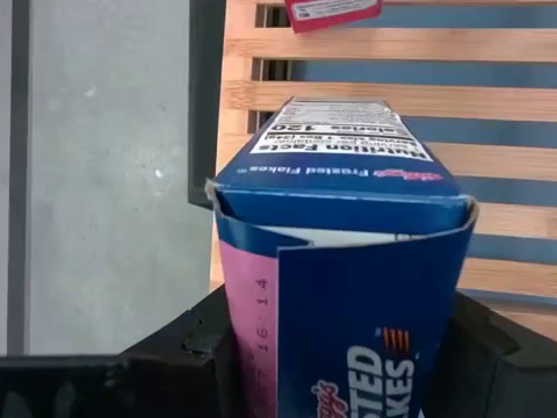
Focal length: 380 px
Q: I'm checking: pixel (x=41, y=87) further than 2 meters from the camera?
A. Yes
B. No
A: B
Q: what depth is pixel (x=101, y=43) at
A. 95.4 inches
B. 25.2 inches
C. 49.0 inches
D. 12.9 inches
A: C
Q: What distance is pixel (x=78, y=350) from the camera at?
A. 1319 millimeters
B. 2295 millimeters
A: A
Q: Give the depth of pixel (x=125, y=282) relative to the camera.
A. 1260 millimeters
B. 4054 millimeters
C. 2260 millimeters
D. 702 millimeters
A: A
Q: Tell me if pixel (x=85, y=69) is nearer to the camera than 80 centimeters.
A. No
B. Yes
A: A
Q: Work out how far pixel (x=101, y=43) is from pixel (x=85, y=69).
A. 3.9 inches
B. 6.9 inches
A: A
